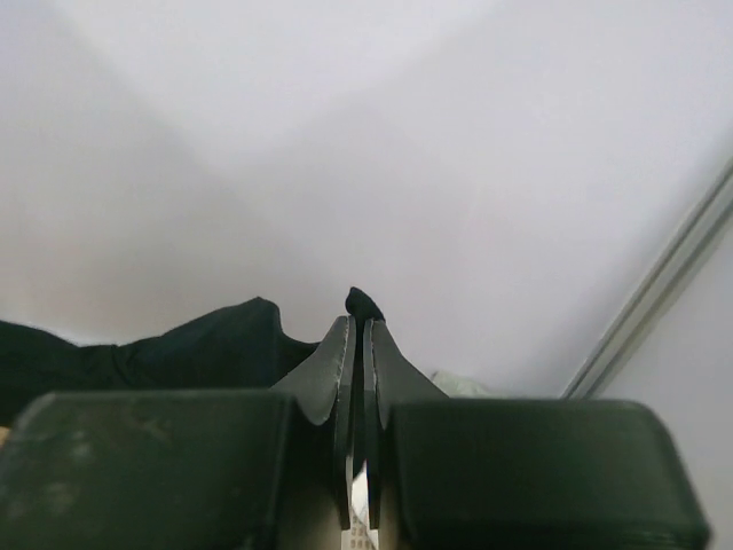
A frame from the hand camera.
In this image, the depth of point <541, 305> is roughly 606mm.
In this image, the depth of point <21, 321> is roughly 794mm.
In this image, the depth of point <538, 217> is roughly 533mm.
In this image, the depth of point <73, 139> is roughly 567mm.
